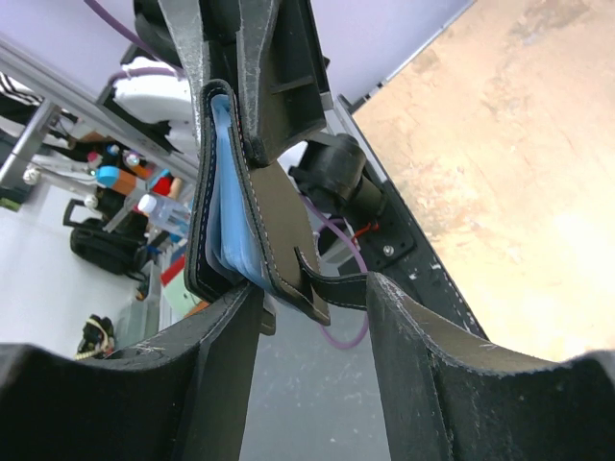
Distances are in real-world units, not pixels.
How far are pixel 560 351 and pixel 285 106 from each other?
1.071 ft

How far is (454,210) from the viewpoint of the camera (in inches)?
18.33

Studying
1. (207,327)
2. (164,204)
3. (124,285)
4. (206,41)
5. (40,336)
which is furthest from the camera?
(124,285)

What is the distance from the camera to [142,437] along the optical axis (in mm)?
57

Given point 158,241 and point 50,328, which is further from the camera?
point 50,328

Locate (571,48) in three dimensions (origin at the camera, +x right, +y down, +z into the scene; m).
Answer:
(0.309, -0.227, 0.450)

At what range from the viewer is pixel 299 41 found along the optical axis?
17.5 cm

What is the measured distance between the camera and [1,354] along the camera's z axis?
1.31 inches

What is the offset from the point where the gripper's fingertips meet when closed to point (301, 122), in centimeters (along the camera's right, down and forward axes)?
(-0.5, -7.4, 3.7)

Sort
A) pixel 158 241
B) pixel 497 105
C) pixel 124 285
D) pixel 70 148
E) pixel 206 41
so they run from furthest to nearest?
1. pixel 124 285
2. pixel 70 148
3. pixel 158 241
4. pixel 497 105
5. pixel 206 41

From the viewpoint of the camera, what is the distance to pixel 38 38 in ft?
1.751

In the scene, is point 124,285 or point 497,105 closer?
point 497,105

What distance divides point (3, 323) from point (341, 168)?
2537 mm

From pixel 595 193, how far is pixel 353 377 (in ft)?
1.068

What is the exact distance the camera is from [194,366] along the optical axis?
0.070 metres

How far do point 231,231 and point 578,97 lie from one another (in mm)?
467

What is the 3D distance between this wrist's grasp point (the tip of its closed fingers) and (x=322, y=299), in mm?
8

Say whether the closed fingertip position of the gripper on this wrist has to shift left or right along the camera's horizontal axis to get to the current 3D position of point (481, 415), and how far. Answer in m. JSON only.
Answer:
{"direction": "right", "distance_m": 0.025}

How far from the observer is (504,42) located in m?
0.524

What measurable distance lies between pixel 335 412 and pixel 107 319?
2487 millimetres

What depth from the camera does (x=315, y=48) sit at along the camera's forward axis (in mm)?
184

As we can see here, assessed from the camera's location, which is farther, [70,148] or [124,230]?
[124,230]

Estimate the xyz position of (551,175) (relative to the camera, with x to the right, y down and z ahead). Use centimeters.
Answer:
(25.5, -6.6, 40.4)

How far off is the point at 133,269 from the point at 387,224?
2.740 meters

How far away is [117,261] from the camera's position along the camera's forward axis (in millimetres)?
2742

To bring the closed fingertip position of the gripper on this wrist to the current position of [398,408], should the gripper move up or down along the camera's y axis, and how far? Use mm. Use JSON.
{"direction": "down", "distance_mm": 25}

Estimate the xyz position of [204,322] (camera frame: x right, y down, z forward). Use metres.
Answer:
(-0.027, 0.021, 0.093)
